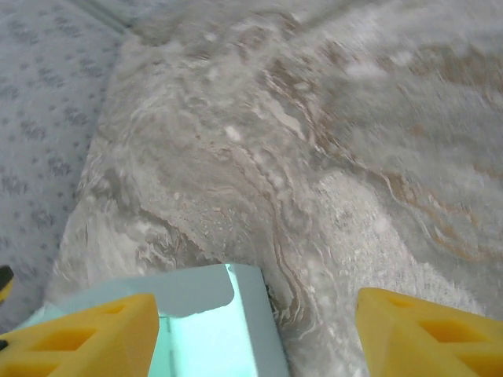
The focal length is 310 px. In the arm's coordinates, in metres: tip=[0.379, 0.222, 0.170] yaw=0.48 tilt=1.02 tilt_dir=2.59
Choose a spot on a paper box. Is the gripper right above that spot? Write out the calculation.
Paper box: at (212, 330)
Spot straight below the gripper: (405, 304)
Error right in the image: about -0.183 m
Error up in the image: about -0.020 m
Image right, in the arm's axes = (cos(yaw), sin(yaw)) = (cos(0.48), sin(0.48)) = (0.887, 0.462)
Image up, in the arm's axes = (-sin(yaw), cos(yaw)) = (-0.462, 0.887)
Move = error right * image right + error up * image up = -0.183 * (0.887, 0.462) + (-0.020) * (-0.462, 0.887) = (-0.153, -0.102) m
New position = tip + move = (0.379, 0.222) + (-0.153, -0.102) = (0.226, 0.120) m
Distance to move = sqrt((-0.153)^2 + (-0.102)^2) = 0.184 m
Lined up (within 0.02 m)? 0.184 >= 0.02, so no
